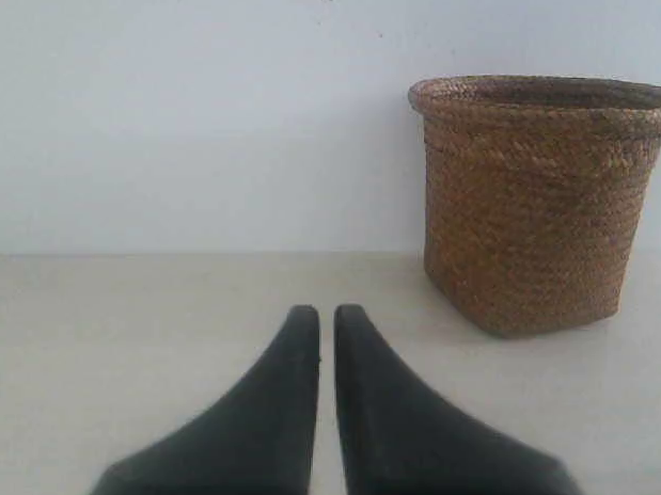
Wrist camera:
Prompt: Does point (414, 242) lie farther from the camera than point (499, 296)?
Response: yes

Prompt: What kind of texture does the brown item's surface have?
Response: A woven, braided texture

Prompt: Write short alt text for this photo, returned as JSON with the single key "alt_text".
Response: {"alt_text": "A brown woven basket on a pale surface against a white wall, with two dark gripper fingers in the foreground."}

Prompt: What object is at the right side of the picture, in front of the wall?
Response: It is a brown basket.

